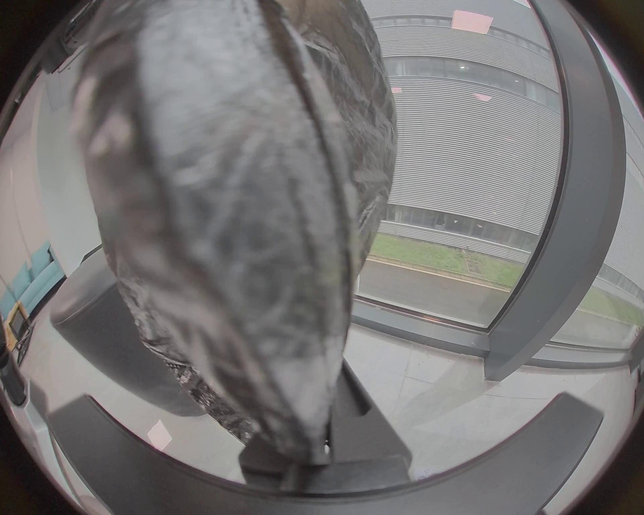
The point at column 409, row 310 appears at a camera distance of 567mm.
The 3D distance between the point at column 367, row 366 and the point at column 400, row 365 comes to 105mm.
The distance from the camera to the point at column 367, row 366 comes out to 469mm.
